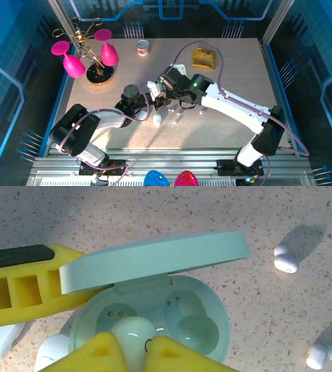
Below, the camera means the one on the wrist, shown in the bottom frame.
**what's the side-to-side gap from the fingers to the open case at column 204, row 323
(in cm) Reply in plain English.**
The side-to-side move that centers the gripper on the open case at column 204, row 323 is 2.4 cm to the right.

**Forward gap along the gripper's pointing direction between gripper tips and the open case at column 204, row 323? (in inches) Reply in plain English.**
Ignoring sideways offset, the open case at column 204, row 323 is ahead of the fingertips along the gripper's axis by 0.8 in.

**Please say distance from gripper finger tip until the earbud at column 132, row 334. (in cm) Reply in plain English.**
Distance from the claw tips to the earbud at column 132, row 334 is estimated at 1.0 cm.

